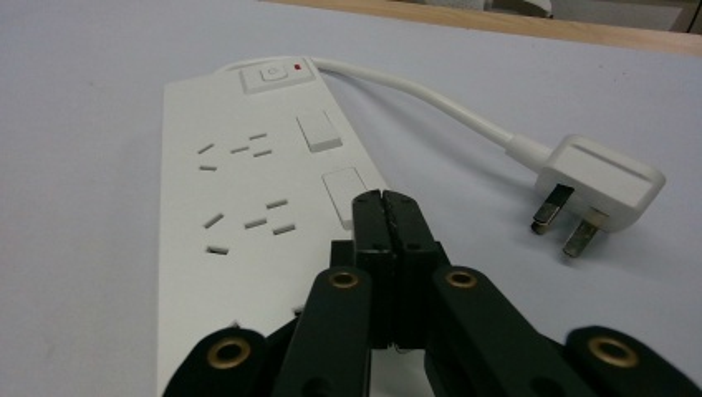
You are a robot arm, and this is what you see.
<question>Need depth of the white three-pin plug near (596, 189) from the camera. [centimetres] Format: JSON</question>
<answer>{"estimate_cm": 12.5}</answer>
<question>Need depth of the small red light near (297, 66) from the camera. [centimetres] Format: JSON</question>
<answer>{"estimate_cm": 20.0}</answer>
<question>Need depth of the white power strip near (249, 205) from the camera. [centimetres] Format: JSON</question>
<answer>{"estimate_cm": 13.3}</answer>
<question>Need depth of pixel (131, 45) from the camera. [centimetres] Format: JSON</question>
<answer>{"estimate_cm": 29.4}</answer>
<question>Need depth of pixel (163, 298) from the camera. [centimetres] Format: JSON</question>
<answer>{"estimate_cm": 11.0}</answer>
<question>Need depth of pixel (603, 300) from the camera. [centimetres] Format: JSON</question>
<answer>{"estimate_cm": 12.8}</answer>
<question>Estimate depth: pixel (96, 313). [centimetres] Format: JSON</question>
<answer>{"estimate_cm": 13.3}</answer>
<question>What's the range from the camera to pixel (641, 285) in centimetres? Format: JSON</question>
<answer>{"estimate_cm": 13.1}</answer>
